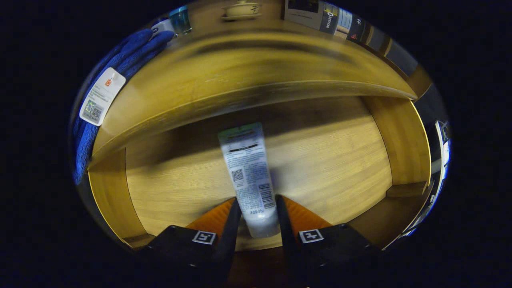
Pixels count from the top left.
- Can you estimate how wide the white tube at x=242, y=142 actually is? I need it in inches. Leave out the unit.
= 1.4
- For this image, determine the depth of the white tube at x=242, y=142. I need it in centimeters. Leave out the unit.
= 12.3
